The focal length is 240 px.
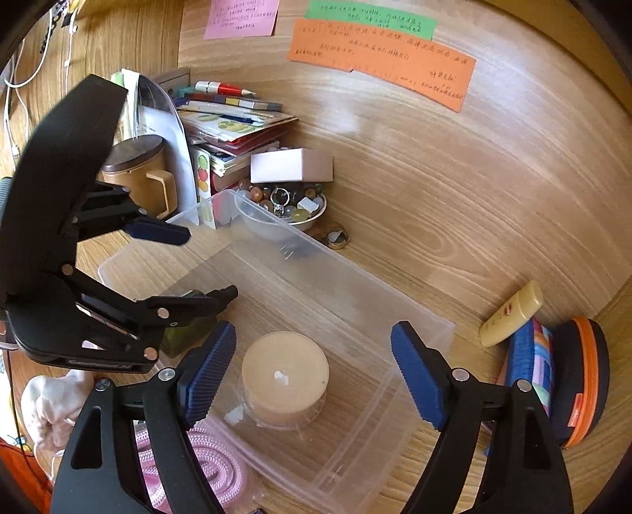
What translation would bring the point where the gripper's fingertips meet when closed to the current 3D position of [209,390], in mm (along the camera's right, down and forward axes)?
(-39, 11, -53)

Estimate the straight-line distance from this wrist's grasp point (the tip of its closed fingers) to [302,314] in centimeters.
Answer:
11.6

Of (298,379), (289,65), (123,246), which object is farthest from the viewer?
(123,246)

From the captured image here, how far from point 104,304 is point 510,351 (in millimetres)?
364

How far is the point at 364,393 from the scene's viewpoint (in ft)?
0.643

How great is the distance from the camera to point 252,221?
25.6 centimetres

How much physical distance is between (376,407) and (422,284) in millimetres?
176

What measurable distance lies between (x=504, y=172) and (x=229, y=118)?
0.299m

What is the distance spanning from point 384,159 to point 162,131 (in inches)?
10.70

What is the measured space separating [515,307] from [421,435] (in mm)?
171

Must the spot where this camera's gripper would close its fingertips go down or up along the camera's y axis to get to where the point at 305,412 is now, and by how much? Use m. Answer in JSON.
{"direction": "down", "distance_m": 0.053}

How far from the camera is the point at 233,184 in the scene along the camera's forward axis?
27.5 centimetres

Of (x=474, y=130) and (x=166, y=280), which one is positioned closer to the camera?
(x=474, y=130)

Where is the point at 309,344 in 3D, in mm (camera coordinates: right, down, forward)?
(-1, 51, 149)

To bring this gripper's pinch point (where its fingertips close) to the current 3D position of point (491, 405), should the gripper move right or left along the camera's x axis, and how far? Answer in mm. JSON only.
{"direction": "right", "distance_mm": 59}

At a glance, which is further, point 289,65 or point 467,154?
point 289,65

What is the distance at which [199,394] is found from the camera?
6.8 cm

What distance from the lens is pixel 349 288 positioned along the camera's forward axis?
21.0 centimetres

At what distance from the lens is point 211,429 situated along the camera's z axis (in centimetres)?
15.1

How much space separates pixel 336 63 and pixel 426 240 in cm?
23.3

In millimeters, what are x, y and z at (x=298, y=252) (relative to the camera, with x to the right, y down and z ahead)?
(-12, -10, 228)

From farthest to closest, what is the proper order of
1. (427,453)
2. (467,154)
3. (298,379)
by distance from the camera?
(467,154)
(427,453)
(298,379)

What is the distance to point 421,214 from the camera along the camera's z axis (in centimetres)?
25.7

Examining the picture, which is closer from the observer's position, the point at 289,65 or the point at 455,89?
the point at 455,89

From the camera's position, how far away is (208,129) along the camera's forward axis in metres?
0.210

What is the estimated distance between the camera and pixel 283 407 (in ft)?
0.396

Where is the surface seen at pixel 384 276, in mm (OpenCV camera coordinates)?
(93, 18, 302)
